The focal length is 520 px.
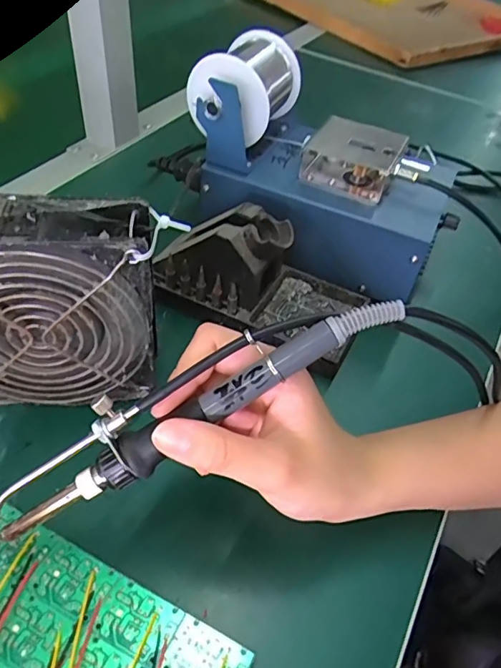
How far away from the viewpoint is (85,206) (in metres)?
0.262

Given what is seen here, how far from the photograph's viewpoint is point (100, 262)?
0.252 meters

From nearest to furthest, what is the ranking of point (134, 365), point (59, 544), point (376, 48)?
point (59, 544), point (134, 365), point (376, 48)

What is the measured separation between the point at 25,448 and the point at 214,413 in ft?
0.455

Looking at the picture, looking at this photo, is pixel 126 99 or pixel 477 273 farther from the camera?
pixel 126 99

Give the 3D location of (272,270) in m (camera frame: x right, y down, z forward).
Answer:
(0.016, -0.046, 0.379)

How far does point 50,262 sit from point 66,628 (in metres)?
0.162

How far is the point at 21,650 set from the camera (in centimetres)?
22.0

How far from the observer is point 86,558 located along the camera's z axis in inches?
9.77

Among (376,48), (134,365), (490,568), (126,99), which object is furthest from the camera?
(490,568)

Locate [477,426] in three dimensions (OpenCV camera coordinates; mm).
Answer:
(123, 50, 284)

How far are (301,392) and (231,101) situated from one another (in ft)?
0.745

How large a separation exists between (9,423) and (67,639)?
12.8 centimetres

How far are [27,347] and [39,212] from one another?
7.3 centimetres

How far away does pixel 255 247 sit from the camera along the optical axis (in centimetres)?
34.5

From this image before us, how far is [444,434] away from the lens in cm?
27.9

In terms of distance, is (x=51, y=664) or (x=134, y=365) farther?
(x=134, y=365)

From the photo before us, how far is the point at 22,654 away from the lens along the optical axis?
0.720ft

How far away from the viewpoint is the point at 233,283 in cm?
35.5

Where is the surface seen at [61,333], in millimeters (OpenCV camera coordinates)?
(-100, 0, 277)

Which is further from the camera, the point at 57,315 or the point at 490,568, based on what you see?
the point at 490,568

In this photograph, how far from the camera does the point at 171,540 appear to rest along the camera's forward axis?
31.7cm

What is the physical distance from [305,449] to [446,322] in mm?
84
